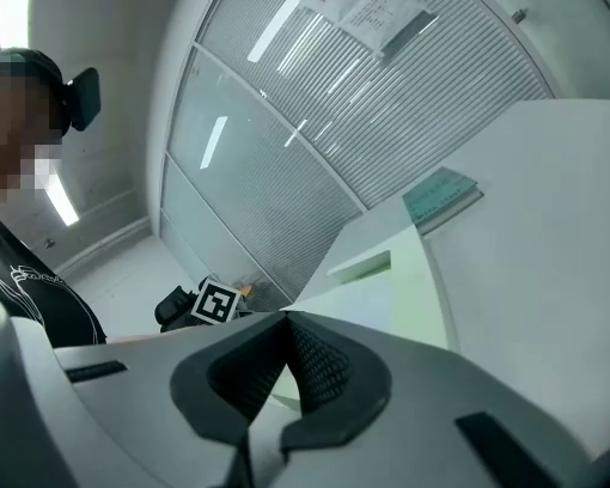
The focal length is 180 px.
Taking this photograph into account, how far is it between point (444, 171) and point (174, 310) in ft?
5.334

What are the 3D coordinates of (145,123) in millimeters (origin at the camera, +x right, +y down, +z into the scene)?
(-1771, -1306, 1307)

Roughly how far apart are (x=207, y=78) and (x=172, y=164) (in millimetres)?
1018

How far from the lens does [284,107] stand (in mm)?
767

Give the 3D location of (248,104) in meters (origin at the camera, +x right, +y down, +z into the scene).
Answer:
(-0.319, -0.795, 0.827)

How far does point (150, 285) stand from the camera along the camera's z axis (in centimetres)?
261.2

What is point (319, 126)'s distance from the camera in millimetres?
758

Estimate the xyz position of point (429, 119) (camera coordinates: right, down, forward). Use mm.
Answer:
(507, -480, 542)

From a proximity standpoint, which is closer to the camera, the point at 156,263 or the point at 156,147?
the point at 156,147

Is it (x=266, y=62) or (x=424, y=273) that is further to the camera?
(x=266, y=62)

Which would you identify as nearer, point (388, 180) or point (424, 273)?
point (424, 273)

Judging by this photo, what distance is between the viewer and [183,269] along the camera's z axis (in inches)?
120.55

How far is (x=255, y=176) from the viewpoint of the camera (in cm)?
109.6

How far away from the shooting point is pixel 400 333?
0.178 m

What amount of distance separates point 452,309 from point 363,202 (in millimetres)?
742

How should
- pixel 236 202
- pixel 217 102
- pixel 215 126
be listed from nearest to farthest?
pixel 217 102, pixel 215 126, pixel 236 202

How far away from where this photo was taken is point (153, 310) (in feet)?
8.274

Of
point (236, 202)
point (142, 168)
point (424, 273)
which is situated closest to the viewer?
point (424, 273)

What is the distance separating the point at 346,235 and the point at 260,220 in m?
0.717

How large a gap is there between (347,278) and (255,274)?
1461mm

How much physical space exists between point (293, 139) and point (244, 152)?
0.377m

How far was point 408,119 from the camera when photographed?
1.908ft

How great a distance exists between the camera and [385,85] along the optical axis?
0.542 metres
